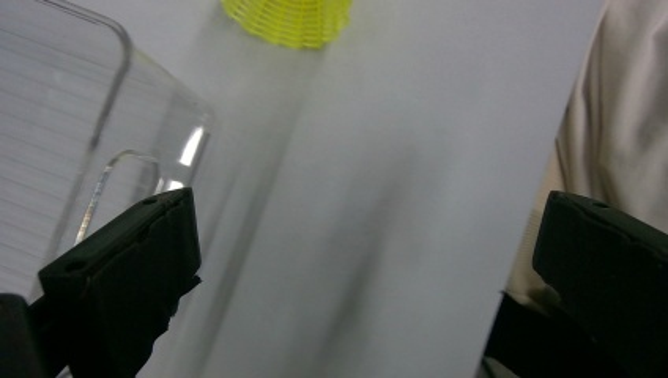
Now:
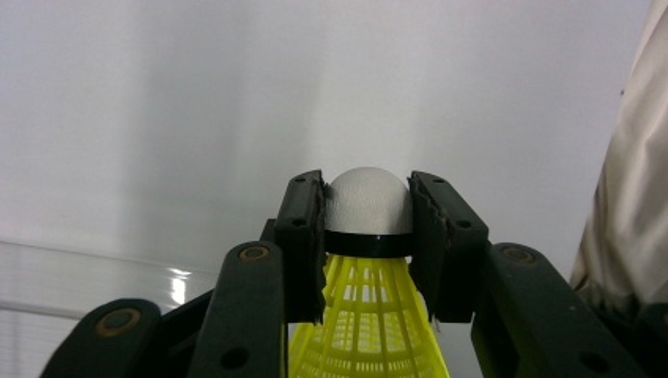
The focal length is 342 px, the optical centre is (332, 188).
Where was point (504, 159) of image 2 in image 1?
out of view
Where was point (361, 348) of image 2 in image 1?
out of view
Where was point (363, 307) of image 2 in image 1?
out of view
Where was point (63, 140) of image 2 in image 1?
out of view
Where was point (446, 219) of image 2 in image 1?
on the gripper
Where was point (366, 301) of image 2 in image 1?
out of view
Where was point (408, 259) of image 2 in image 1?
out of view
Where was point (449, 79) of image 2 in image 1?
out of view
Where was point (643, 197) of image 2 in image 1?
[648, 104]
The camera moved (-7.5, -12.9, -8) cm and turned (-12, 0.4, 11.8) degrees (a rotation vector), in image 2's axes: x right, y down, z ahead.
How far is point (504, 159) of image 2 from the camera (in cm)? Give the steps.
Match in image 1: out of view, so can't triangulate
Depth by eye: about 23.0 cm
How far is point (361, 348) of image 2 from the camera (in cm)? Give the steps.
Match in image 1: out of view, so can't triangulate
Depth by eye: about 9.1 cm
